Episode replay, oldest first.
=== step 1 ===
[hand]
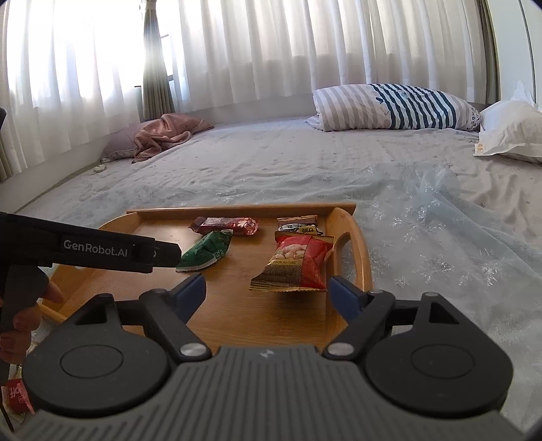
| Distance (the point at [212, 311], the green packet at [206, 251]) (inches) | 2.9 |
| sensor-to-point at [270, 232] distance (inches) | 12.5 |
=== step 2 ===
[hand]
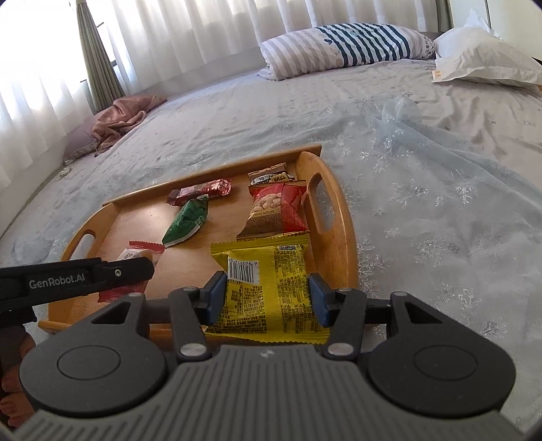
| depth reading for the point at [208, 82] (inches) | 56.8 |
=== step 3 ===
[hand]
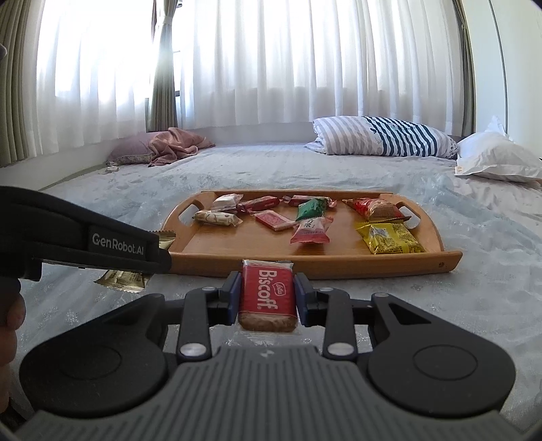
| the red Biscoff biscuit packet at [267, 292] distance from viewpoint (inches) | 5.0 |
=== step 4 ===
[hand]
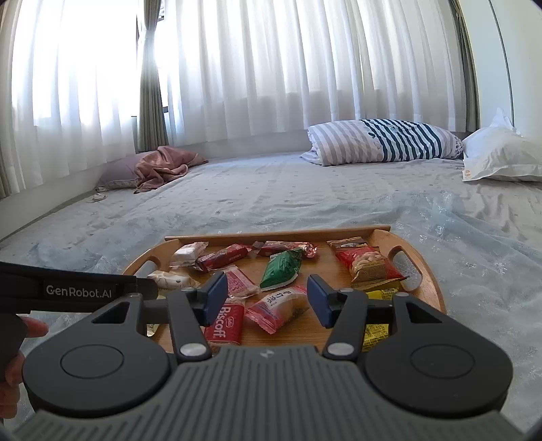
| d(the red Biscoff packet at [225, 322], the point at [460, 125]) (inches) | 78.1 |
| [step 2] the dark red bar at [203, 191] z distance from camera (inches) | 12.5 |
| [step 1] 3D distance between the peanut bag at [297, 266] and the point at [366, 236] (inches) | 5.1 |
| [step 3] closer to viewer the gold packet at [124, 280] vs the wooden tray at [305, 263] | gold packet |
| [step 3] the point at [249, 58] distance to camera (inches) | 60.4 |
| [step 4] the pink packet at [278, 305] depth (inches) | 8.8 |
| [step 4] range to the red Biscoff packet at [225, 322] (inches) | 8.8 |
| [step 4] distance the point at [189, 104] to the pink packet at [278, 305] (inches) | 67.4 |
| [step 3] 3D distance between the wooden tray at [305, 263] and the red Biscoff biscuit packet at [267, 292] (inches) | 4.8 |
